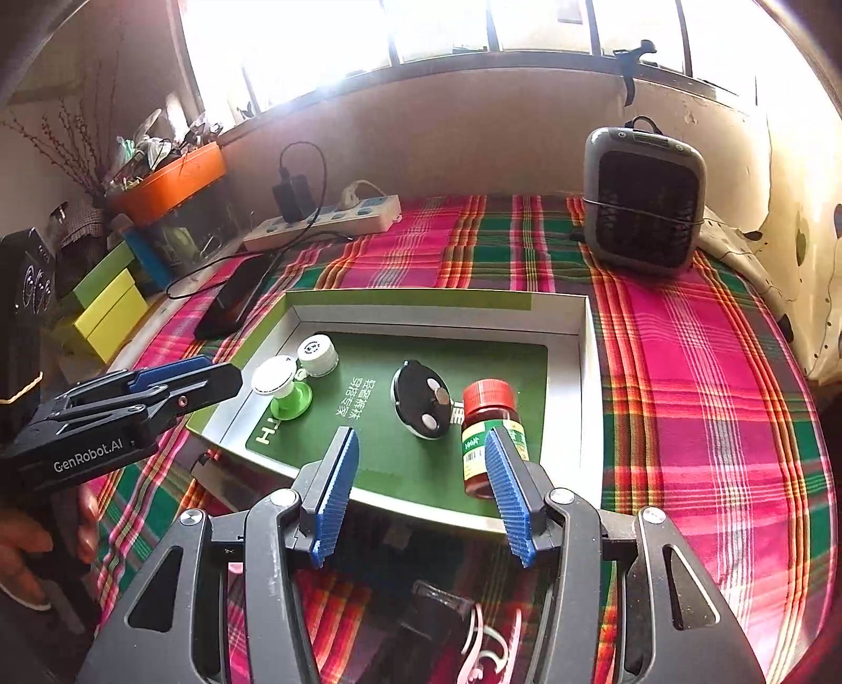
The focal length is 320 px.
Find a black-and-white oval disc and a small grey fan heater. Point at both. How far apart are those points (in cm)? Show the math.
Black-and-white oval disc: at (421, 402), depth ~ 17.2 cm
Small grey fan heater: at (644, 202), depth ~ 20.6 cm
Offset across the image ~ 24.7 cm
Depth offset = 20.6 - 17.2 = 3.4 cm
Distance = sqrt(offset across the image**2 + depth offset**2) = sqrt(24.7**2 + 3.4**2) = 24.9 cm
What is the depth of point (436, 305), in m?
0.23
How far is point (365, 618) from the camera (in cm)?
11.7
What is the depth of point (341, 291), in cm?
24.7
